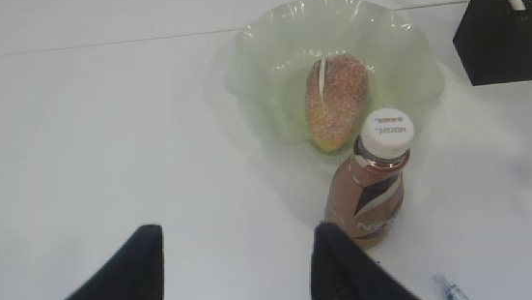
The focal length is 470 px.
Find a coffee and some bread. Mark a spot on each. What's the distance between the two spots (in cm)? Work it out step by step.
Coffee: pixel (372, 177), depth ≈ 33.7 cm
Bread: pixel (335, 100), depth ≈ 46.0 cm
Gap across the image ≈ 6.3 cm
Depth gap = 46.0 − 33.7 = 12.3 cm
Straight-line distance = √(gap across the image² + depth gap²) = √(6.3² + 12.3²) = 13.8 cm
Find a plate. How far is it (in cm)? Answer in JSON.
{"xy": [287, 50], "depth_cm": 55.6}
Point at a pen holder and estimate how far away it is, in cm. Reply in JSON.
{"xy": [498, 22], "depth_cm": 47.0}
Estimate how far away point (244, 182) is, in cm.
48.2
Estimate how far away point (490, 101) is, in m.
0.514
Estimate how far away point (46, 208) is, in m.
0.485
